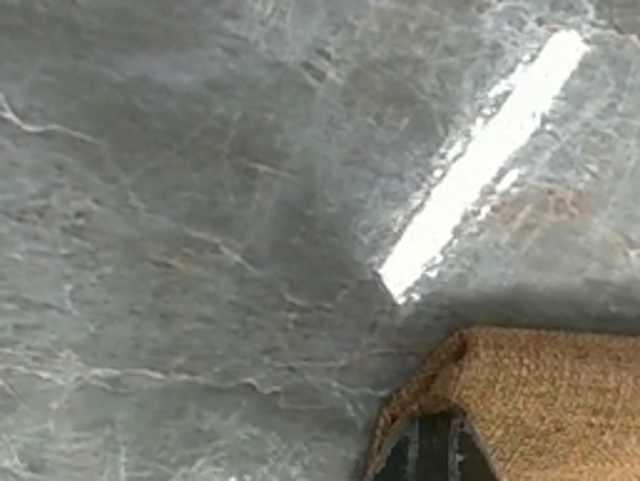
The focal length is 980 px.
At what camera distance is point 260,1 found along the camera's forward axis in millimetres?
107

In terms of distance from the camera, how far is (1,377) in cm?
12.4

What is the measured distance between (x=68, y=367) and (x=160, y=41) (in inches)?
1.73

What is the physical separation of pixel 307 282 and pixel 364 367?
0.063ft

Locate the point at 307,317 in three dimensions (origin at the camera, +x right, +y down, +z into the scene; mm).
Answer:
(-1, 11, 133)

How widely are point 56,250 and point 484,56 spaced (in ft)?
0.181

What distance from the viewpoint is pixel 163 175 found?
0.378 feet

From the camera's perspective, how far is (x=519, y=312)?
0.479 feet

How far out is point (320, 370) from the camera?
0.458ft

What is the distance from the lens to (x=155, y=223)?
11.8 cm

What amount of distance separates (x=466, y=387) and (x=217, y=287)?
40mm

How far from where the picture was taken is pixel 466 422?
5.54 inches

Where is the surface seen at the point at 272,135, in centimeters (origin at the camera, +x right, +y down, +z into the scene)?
(-0.5, -1.2, 11.6)

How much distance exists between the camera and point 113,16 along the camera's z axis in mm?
104

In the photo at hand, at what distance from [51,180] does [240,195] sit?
21 millimetres

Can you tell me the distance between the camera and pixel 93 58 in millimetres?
105

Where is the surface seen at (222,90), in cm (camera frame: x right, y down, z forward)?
(-1.0, -1.6, 11.2)
